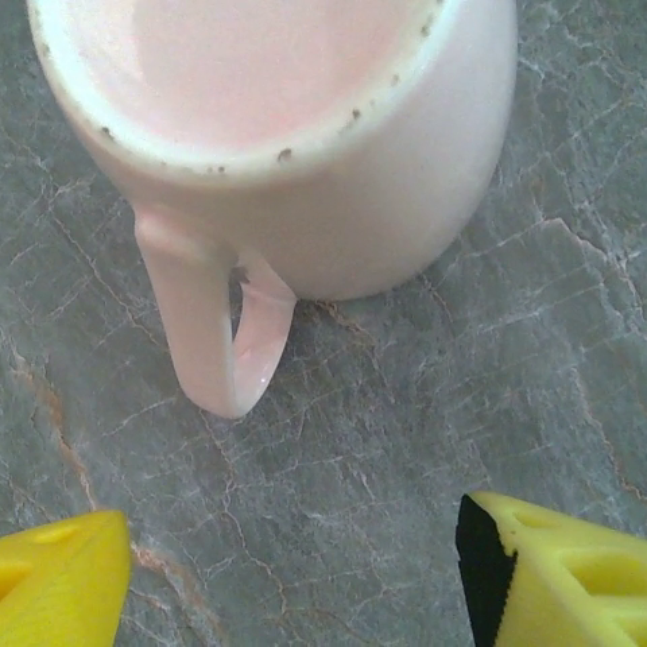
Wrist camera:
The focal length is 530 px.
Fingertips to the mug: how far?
6.4 cm
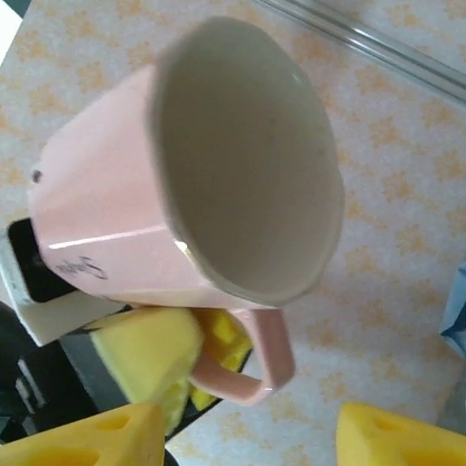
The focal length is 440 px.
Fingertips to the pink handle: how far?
5.0 cm
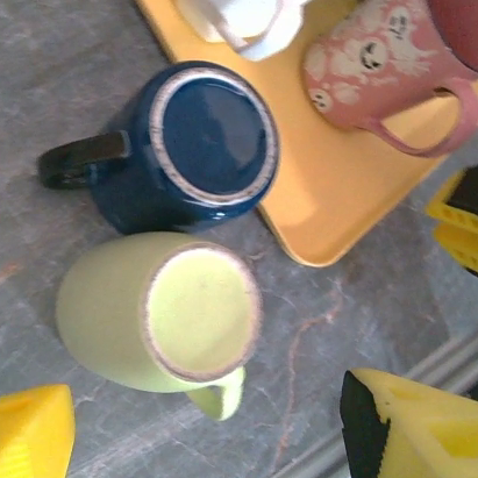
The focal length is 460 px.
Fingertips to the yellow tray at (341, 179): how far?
31.2 cm
